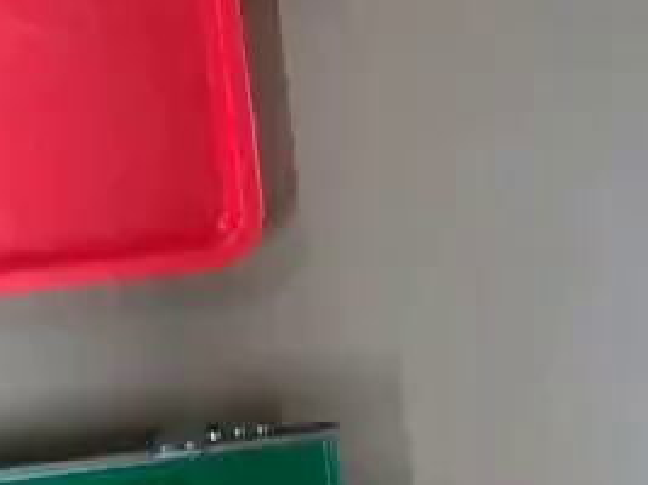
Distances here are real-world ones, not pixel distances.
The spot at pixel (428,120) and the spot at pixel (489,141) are forty-two millimetres apart.
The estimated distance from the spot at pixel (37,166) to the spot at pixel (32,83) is fifty-four millimetres.
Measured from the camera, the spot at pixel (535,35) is six hundred twenty millimetres away.
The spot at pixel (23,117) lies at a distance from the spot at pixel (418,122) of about two hundred fifty-nine millimetres.
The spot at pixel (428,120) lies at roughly six hundred twenty-one millimetres from the camera.
